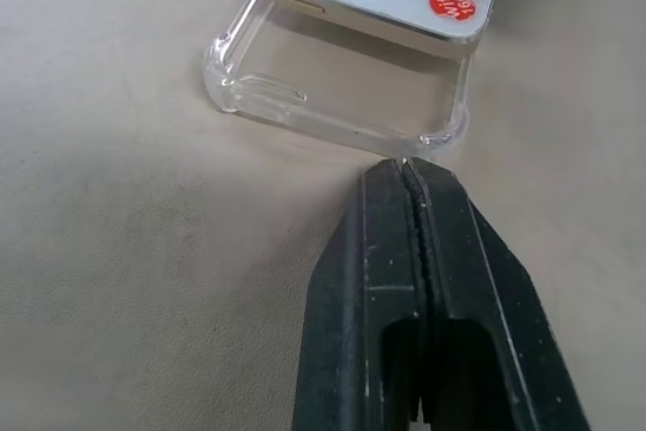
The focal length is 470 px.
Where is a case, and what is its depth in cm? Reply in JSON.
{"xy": [295, 71], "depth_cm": 11.2}
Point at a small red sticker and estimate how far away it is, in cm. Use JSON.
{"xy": [449, 4], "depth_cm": 10.6}
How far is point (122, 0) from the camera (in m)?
0.113
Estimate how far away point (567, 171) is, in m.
0.104
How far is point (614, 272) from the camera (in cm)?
9.3
